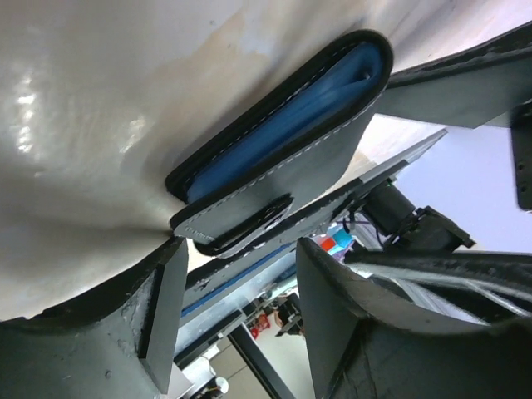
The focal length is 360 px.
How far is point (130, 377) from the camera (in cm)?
7.5
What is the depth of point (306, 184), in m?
0.137
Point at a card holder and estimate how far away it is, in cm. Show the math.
Pixel: (269, 164)
Endpoints: (180, 235), (392, 65)
Apparent span = √((392 - 180)² + (235 - 65)²) = 272 px
True span ≈ 7.5 cm
Depth = focal length × true span / apparent span = 360 × 7.5 / 272 = 9.9 cm
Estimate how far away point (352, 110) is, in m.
0.094
